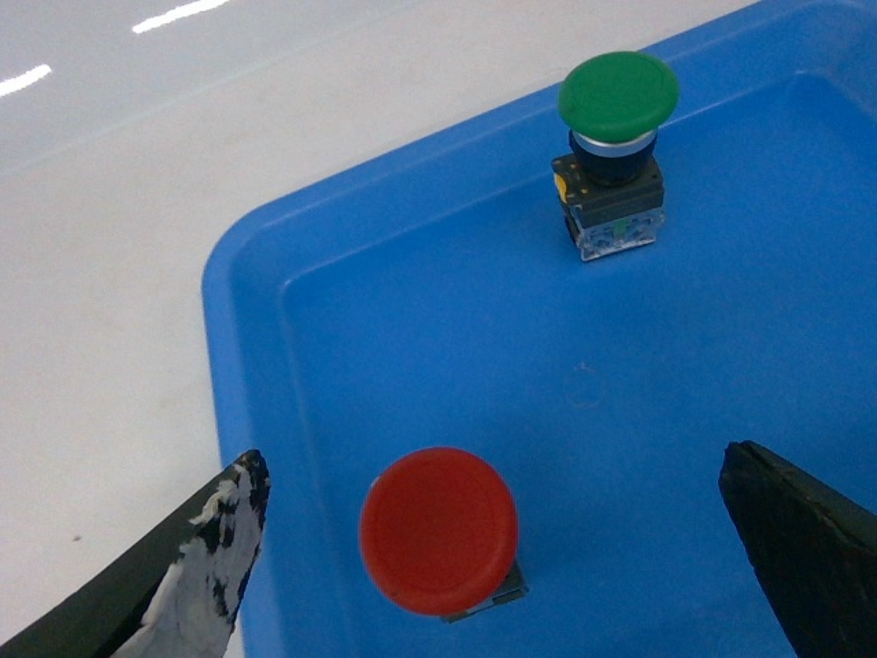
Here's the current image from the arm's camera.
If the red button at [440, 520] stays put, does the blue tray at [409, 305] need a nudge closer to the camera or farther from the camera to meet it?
closer
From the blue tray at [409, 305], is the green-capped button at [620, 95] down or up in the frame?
up
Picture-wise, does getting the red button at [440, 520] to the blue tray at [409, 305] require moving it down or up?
up
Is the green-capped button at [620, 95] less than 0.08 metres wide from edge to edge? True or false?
true
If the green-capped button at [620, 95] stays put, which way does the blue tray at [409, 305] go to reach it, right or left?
right
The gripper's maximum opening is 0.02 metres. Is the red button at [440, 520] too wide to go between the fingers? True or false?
true
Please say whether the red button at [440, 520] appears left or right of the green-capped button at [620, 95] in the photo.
left
